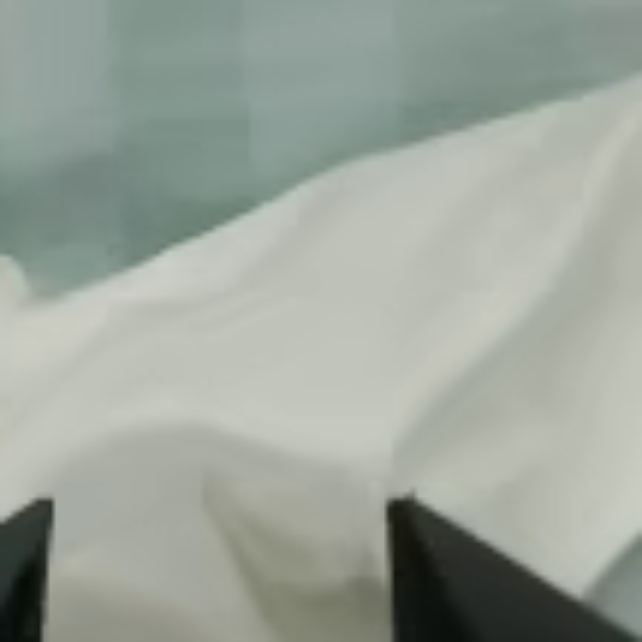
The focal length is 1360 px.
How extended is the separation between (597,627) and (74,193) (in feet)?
0.769

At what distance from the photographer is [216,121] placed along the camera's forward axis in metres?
0.332

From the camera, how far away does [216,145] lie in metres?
0.333

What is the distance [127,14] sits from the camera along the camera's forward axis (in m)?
0.339

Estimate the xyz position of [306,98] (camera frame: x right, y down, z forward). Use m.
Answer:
(-0.004, -0.052, 0.319)

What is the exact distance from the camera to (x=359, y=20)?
310mm

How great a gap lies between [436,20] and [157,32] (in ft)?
0.245

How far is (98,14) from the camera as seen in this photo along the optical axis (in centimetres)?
34.3

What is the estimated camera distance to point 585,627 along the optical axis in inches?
5.99

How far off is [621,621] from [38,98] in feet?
0.636

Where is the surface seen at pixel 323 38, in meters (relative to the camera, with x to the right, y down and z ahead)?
(0.001, -0.065, 0.315)

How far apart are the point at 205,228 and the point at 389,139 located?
0.055 meters

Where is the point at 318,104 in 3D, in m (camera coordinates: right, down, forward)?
(-0.001, -0.051, 0.318)

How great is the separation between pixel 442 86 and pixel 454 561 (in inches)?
6.07

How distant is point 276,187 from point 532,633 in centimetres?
19.1

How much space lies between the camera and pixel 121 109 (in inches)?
13.55

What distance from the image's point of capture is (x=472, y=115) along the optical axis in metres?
0.301

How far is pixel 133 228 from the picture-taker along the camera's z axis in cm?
34.8
